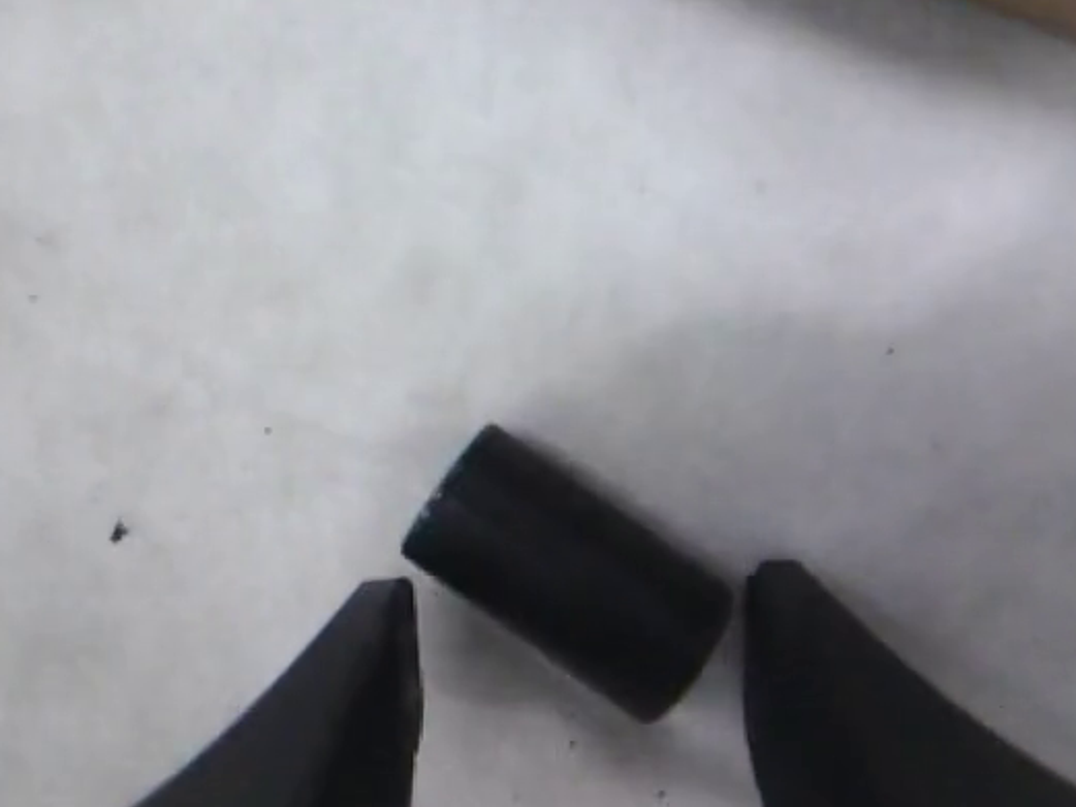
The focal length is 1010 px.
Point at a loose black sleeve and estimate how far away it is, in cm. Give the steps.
Pixel: (573, 572)
Edge pixels: (442, 483), (703, 664)
Span in the image = √((703 - 442)² + (664 - 483)²) = 318 px
Actual span ≈ 3.5 cm
Depth = focal length × actual span / span in the image = 1010 × 3.5 / 318 = 11.1 cm
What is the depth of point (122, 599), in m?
0.14
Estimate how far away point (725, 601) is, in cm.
11.5
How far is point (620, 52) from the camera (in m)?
0.11
